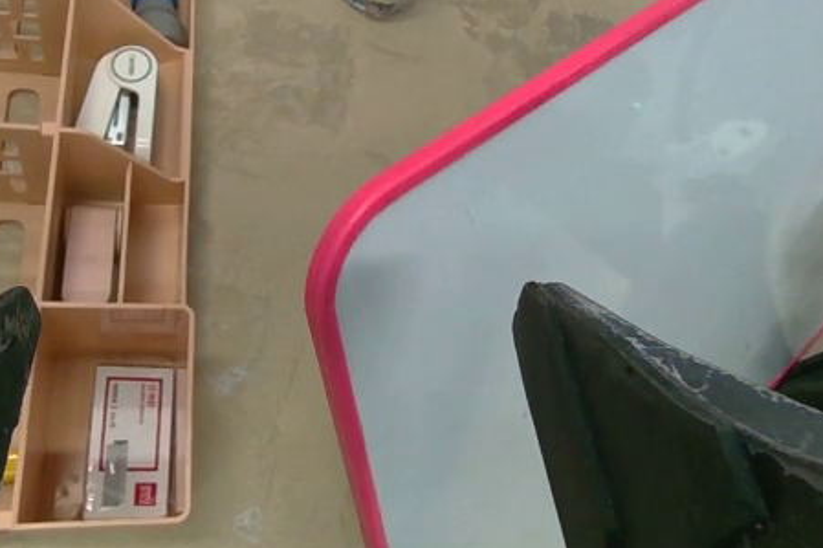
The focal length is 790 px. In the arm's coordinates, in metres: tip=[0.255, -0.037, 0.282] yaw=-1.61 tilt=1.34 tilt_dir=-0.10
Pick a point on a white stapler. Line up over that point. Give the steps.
White stapler: pixel (123, 87)
Spot straight below the gripper: (198, 453)
Gap right in the picture ≈ -0.049 m
Gap up in the picture ≈ 0.183 m
Picture right, in the arm's axes = (cos(yaw), sin(yaw)) = (cos(-1.61), sin(-1.61)) = (-0.039, -0.999)
Picture up, in the arm's axes = (-sin(yaw), cos(yaw)) = (0.999, -0.039)
Move = gap right × picture right + gap up × picture up = -0.049 × (-0.039, -0.999) + 0.183 × (0.999, -0.039) = (0.185, 0.042) m
Target = tip + move = (0.255, -0.037) + (0.185, 0.042) = (0.440, 0.005) m
Length of the move = √(0.185² + 0.042²) = 0.190 m
Already lined up (within 0.02 m)? 0.190 ≥ 0.02, so no
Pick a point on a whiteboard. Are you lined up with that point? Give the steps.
Whiteboard: pixel (668, 180)
Spot straight below the gripper: (198, 453)
Gap right in the picture ≈ 0.137 m
Gap up in the picture ≈ 0.071 m
Picture right, in the arm's axes = (cos(yaw), sin(yaw)) = (cos(-1.61), sin(-1.61)) = (-0.039, -0.999)
Picture up, in the arm's axes = (-sin(yaw), cos(yaw)) = (0.999, -0.039)
Move = gap right × picture right + gap up × picture up = 0.137 × (-0.039, -0.999) + 0.071 × (0.999, -0.039) = (0.066, -0.140) m
Target = tip + move = (0.255, -0.037) + (0.066, -0.140) = (0.321, -0.177) m
Length of the move = √(0.066² + (-0.140)²) = 0.155 m
Lined up (within 0.02 m)? 0.155 ≥ 0.02, so no
